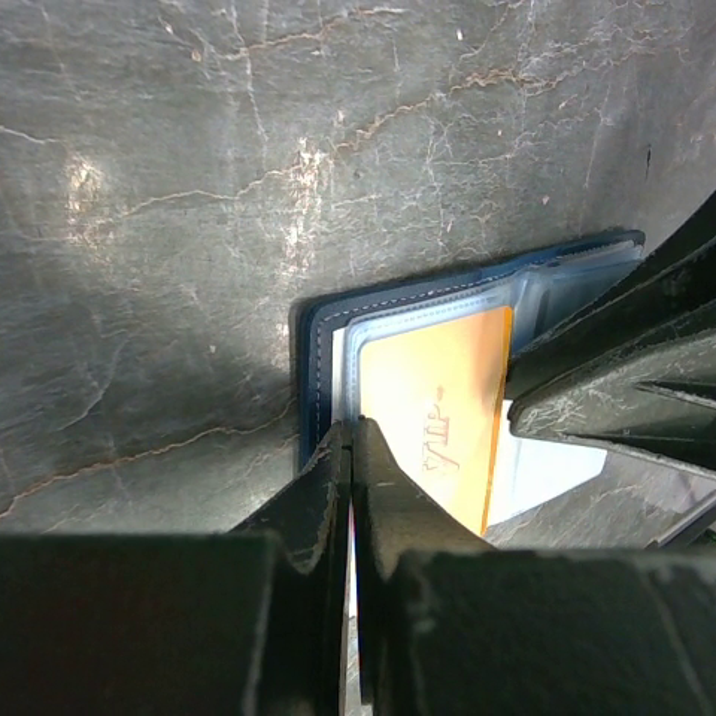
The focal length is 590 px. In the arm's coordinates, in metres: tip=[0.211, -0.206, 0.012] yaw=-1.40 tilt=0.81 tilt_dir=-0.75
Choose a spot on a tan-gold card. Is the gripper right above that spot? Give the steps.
Tan-gold card: at (431, 381)
Going straight down, the gripper lands at: (334, 426)
Offset right in the picture ≈ 0.028 m
Offset up in the picture ≈ 0.006 m
Picture right, in the arm's axes = (cos(yaw), sin(yaw)) = (cos(-1.40), sin(-1.40)) = (0.170, -0.985)
Picture up, in the arm's axes = (-sin(yaw), cos(yaw)) = (0.985, 0.170)
Move = offset right × picture right + offset up × picture up = 0.028 × (0.170, -0.985) + 0.006 × (0.985, 0.170) = (0.011, -0.027) m
New position = tip + move = (0.211, -0.206) + (0.011, -0.027) = (0.222, -0.233) m
Length of the move = √(0.011² + (-0.027)²) = 0.029 m
Lined up (within 0.02 m)? 0.029 ≥ 0.02, so no
